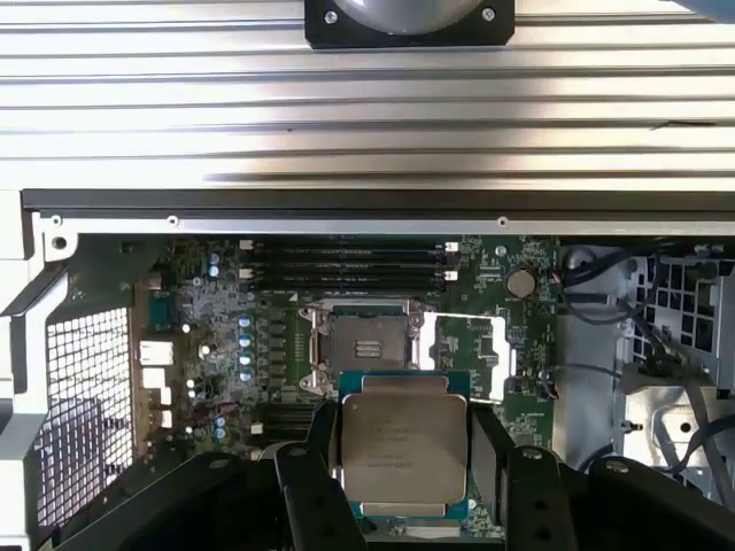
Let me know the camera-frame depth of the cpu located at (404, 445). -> 6.1 in
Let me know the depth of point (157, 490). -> 3.7 in
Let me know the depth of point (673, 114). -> 7.1 in
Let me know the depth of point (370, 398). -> 6.2 in
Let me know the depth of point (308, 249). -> 13.4 in
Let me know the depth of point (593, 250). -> 14.1 in
